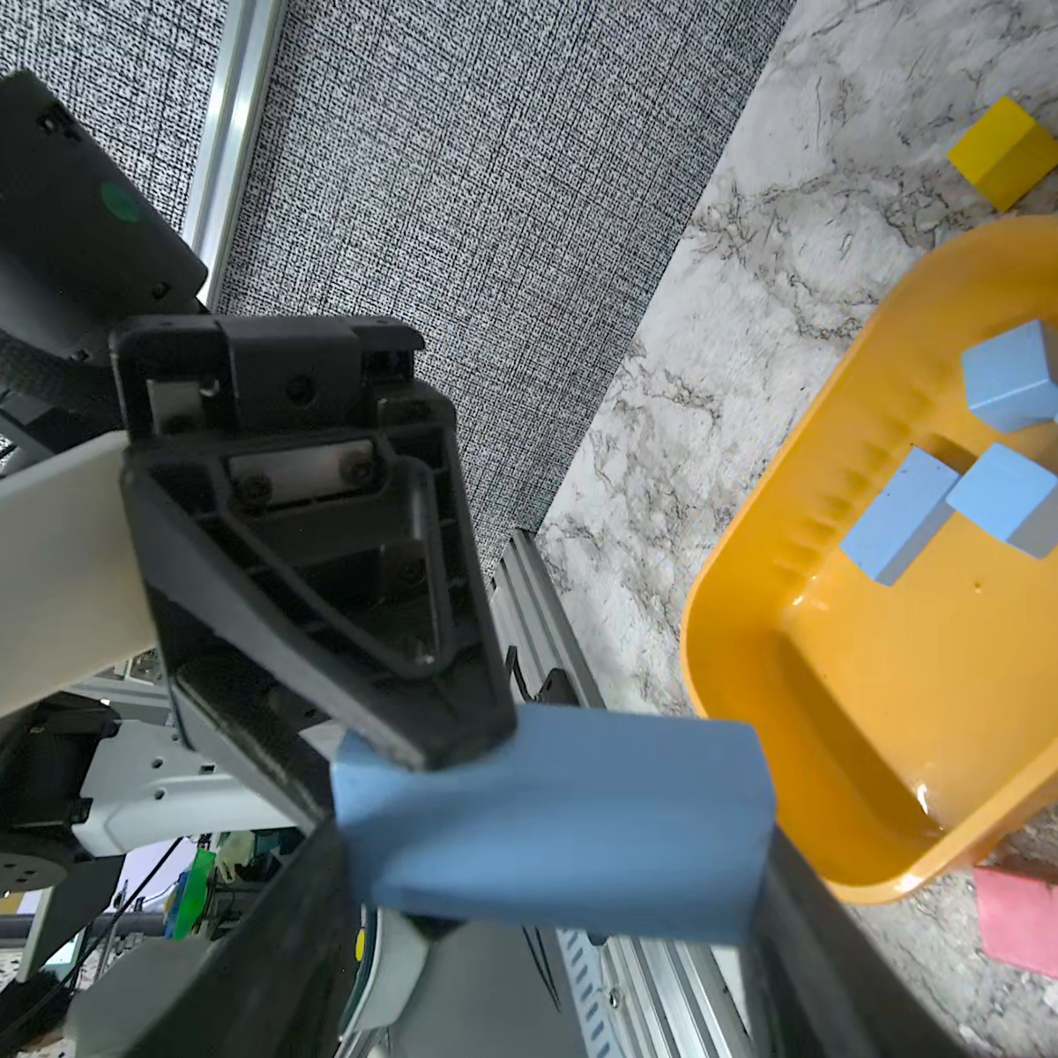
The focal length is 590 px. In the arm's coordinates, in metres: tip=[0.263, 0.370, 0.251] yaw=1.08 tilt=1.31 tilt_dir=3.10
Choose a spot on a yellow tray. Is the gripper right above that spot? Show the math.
Yellow tray: at (933, 699)
Spot straight below the gripper: (553, 850)
Error right in the image: about -0.047 m (as if seen from straight overhead; perspective puts the point's pixel right of the landing spot)
Error up in the image: about 0.076 m
Image right, in the arm's axes = (cos(yaw), sin(yaw)) = (cos(1.08), sin(1.08)) = (0.471, 0.882)
Image up, in the arm's axes = (-sin(yaw), cos(yaw)) = (-0.882, 0.471)
Move = error right * image right + error up * image up = -0.047 * (0.471, 0.882) + 0.076 * (-0.882, 0.471) = (-0.089, -0.006) m
Goal = tip + move = (0.263, 0.370) + (-0.089, -0.006) = (0.174, 0.364) m
Distance to move = sqrt((-0.089)^2 + (-0.006)^2) = 0.089 m
Lined up (within 0.02 m)? 0.089 >= 0.02, so no
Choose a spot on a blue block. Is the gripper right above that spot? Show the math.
Blue block: at (609, 824)
Spot straight below the gripper: (553, 850)
Error right in the image: about 0.017 m
Error up in the image: about 0.001 m
Image right, in the arm's axes = (cos(yaw), sin(yaw)) = (cos(1.08), sin(1.08)) = (0.471, 0.882)
Image up, in the arm's axes = (-sin(yaw), cos(yaw)) = (-0.882, 0.471)
Move = error right * image right + error up * image up = 0.017 * (0.471, 0.882) + 0.001 * (-0.882, 0.471) = (0.007, 0.015) m
Goal = tip + move = (0.263, 0.370) + (0.007, 0.015) = (0.270, 0.385) m
Distance to move = sqrt(0.007^2 + 0.015^2) = 0.017 m
Lined up (within 0.02 m)? 0.017 < 0.02, so yes
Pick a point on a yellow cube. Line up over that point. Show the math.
Yellow cube: at (1003, 152)
Spot straight below the gripper: (553, 850)
Error right in the image: about 0.080 m
Error up in the image: about 0.280 m
Image right, in the arm's axes = (cos(yaw), sin(yaw)) = (cos(1.08), sin(1.08)) = (0.471, 0.882)
Image up, in the arm's axes = (-sin(yaw), cos(yaw)) = (-0.882, 0.471)
Move = error right * image right + error up * image up = 0.080 * (0.471, 0.882) + 0.280 * (-0.882, 0.471) = (-0.209, 0.202) m
Goal = tip + move = (0.263, 0.370) + (-0.209, 0.202) = (0.054, 0.572) m
Distance to move = sqrt((-0.209)^2 + 0.202^2) = 0.291 m
Already lined up (within 0.02 m)? 0.291 >= 0.02, so no
